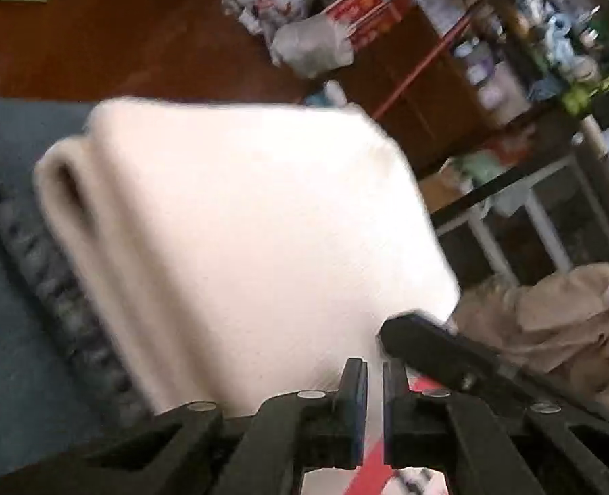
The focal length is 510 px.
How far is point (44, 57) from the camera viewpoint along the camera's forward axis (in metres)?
0.913

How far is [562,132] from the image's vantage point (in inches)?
51.42

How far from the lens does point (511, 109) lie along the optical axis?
1485mm

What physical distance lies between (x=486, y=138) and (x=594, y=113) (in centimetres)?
36.7

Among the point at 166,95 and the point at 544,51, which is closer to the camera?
the point at 166,95

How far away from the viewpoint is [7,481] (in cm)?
6.3

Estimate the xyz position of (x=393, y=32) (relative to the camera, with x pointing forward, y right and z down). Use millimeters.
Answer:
(1556, 280, -722)

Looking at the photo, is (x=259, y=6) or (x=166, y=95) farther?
(x=259, y=6)

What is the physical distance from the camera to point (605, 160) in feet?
3.976

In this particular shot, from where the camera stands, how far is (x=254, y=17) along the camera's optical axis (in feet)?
5.363

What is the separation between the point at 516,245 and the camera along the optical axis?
1.664 m

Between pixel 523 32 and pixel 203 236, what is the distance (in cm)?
152.0

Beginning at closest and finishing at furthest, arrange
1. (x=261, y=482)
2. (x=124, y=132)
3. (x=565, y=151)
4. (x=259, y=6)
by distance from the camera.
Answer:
1. (x=261, y=482)
2. (x=124, y=132)
3. (x=565, y=151)
4. (x=259, y=6)

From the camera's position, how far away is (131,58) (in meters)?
1.124

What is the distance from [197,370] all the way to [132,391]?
0.029 metres

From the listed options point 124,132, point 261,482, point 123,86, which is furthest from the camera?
point 123,86

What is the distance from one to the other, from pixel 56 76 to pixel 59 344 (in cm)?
97.5

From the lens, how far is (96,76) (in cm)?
101.7

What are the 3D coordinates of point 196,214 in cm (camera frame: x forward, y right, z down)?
(15.0, -3.3, -1.0)

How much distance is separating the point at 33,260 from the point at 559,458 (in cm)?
15.2

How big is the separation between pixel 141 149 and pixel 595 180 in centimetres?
148.0

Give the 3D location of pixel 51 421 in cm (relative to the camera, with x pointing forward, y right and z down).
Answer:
(13.8, -8.2, 5.3)
